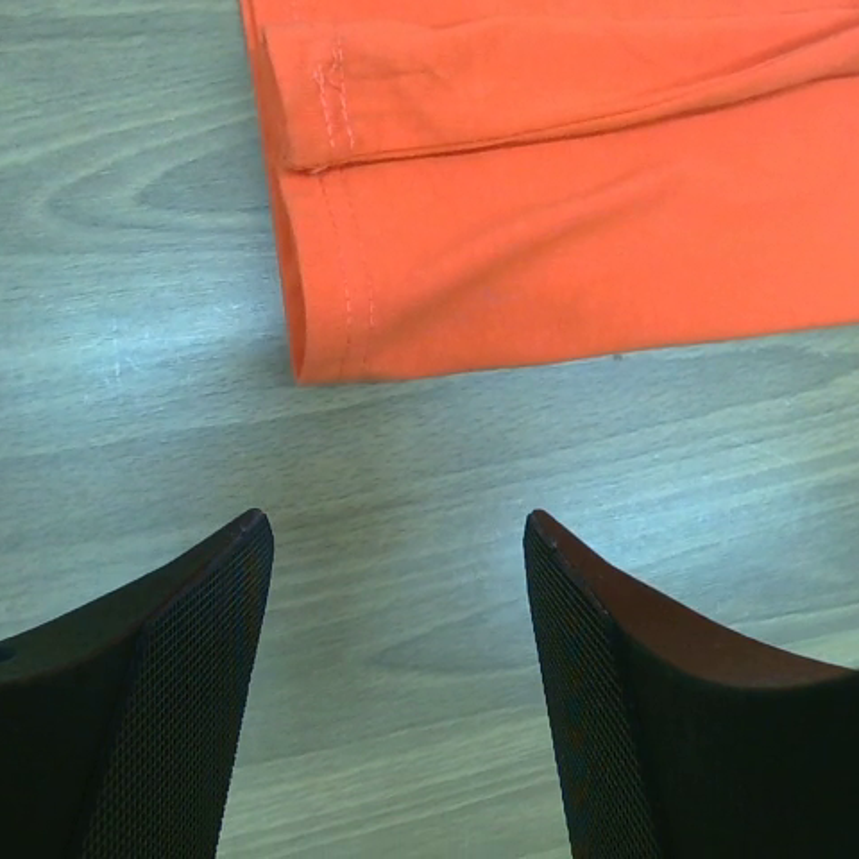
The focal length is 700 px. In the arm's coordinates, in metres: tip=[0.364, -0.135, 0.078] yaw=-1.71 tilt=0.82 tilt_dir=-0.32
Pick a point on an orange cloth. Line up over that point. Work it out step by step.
Orange cloth: pixel (516, 183)
Spot straight below the gripper: (365, 486)
Gap right in the picture ≈ 0.043 m
Gap up in the picture ≈ 0.087 m
Picture right, in the arm's axes = (cos(yaw), sin(yaw)) = (cos(-1.71), sin(-1.71)) = (-0.139, -0.990)
Picture up, in the arm's axes = (-sin(yaw), cos(yaw)) = (0.990, -0.139)
Move = gap right · picture right + gap up · picture up = 0.043 · (-0.139, -0.990) + 0.087 · (0.990, -0.139) = (0.080, -0.055) m
Goal = tip + move = (0.364, -0.135) + (0.080, -0.055) = (0.444, -0.190) m
Distance to move = √(0.080² + (-0.055)²) = 0.097 m
Lined up before moving (within 0.02 m)? 0.097 ≥ 0.02, so no
